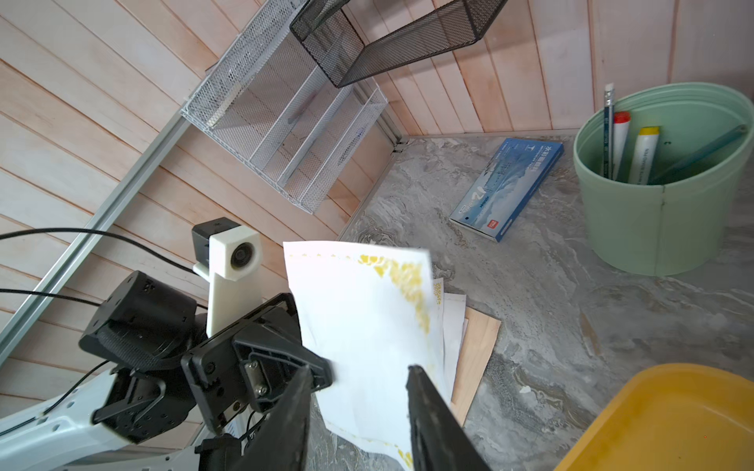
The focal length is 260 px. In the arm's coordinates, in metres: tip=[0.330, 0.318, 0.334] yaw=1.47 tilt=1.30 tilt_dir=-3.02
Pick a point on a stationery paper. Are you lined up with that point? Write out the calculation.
Stationery paper: pixel (370, 322)
Going straight down, the gripper lands at: (553, 461)
Gap right in the image ≈ -0.022 m
Gap up in the image ≈ 0.041 m
Image right, in the arm's axes = (cos(yaw), sin(yaw)) = (cos(1.47), sin(1.47)) = (0.101, 0.995)
Image up, in the arm's axes = (-sin(yaw), cos(yaw)) = (-0.995, 0.101)
Move = gap right × image right + gap up × image up = -0.022 × (0.101, 0.995) + 0.041 × (-0.995, 0.101) = (-0.043, -0.018) m
Goal = tip + move = (0.330, 0.318) + (-0.043, -0.018) = (0.287, 0.300) m
Distance to move = √((-0.043)² + (-0.018)²) = 0.047 m
Lined up (within 0.02 m)? 0.047 ≥ 0.02, so no
